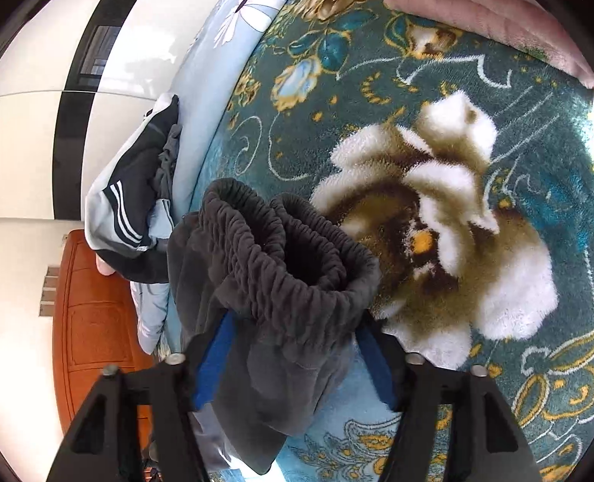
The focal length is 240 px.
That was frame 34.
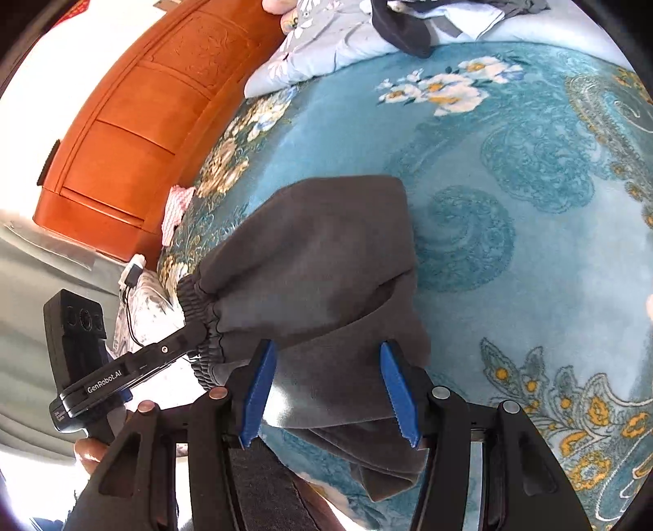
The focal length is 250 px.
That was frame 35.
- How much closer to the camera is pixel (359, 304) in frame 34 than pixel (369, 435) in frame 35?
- 2.9 cm
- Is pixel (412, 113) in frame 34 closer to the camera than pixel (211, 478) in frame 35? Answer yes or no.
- no
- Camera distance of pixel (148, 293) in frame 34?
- 56.9 cm
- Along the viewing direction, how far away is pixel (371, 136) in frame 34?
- 13.7 cm
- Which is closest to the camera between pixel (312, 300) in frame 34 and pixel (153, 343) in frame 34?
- pixel (312, 300) in frame 34
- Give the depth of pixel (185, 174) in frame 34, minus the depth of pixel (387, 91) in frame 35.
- 11.5 cm
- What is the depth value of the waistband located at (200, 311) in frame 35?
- 17.6 cm
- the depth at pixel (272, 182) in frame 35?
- 37.7 cm
